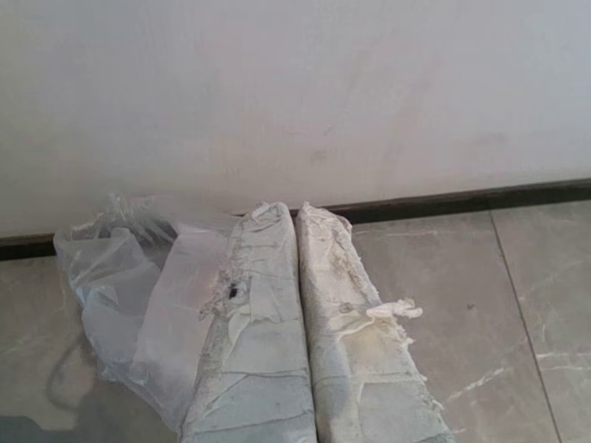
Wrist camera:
[request] How far from the camera would you say the trash bag at pixel (130, 295) is, in metres?
[reply] 0.533 metres
[request] Who's closer to the camera, the surface at (438, 367) or the surface at (124, 279)?
[reply] the surface at (124, 279)
[request] Please report the distance between the lens and the surface at (9, 80). [metres]
[reply] 0.488 metres
[request] I'd like to know which is nearer the camera: the surface at (161, 166) or the surface at (284, 61).
[reply] the surface at (284, 61)
